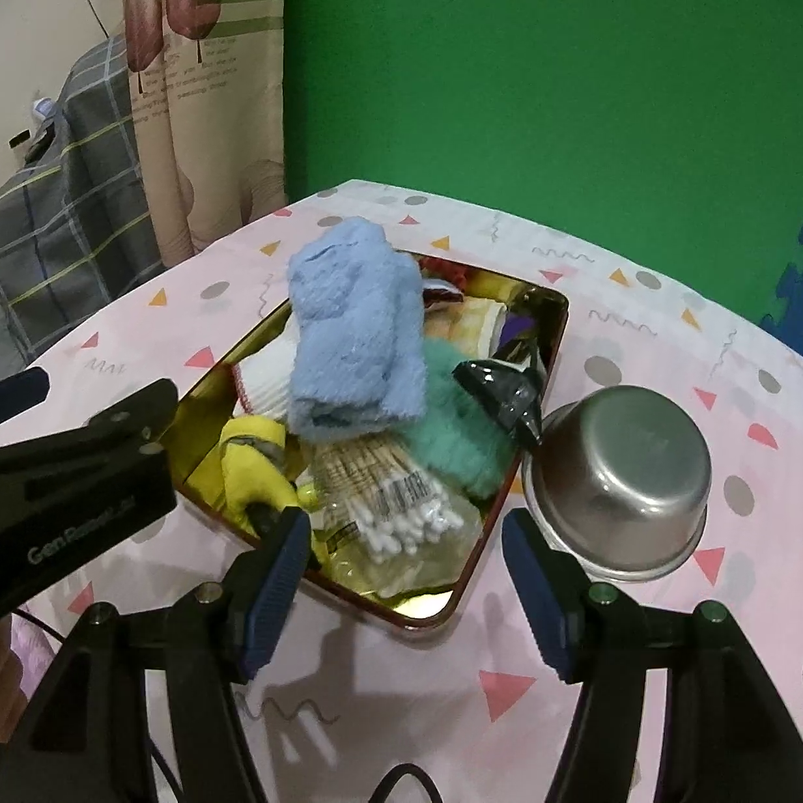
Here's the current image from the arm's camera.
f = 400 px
### Would you mind estimating how wide the blue towel is? Reply in plain English.
Looks like 6 cm.

### Compute the depth of the green fluffy cloth in camera coordinates. Reply in plain English.
Close to 18 cm.

### What distance is the blue towel from the camera at? Reply in plain English.
That's 16 cm.

### Find the real distance, not the image one, between the steel bowl located at (615, 478) and the green fluffy cloth located at (452, 439). Reply in plain English.
About 8 cm, straight-line.

